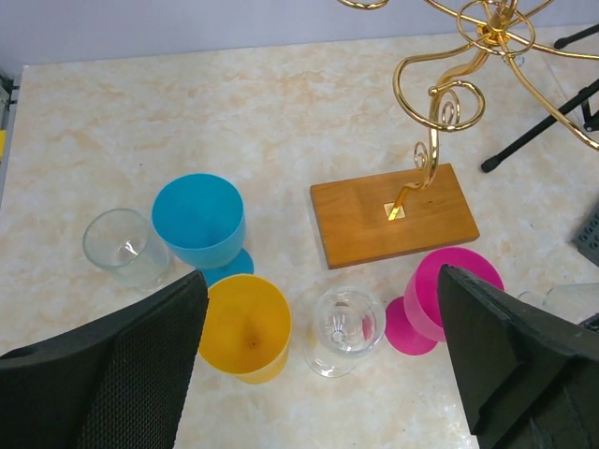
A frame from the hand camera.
**Depth reading at the spot at (441, 69)? Answer in a sentence.**
Looking through the camera, the spot at (441, 69) is about 27.2 inches away.

**Determine whether the spot at (348, 255) is located at a distance greater than 13 inches from the camera. Answer yes or no.**
Yes.

**The spot at (348, 255) and the spot at (552, 135): distance? Answer in a sentence.**
The Euclidean distance from the spot at (348, 255) to the spot at (552, 135) measures 16.3 inches.

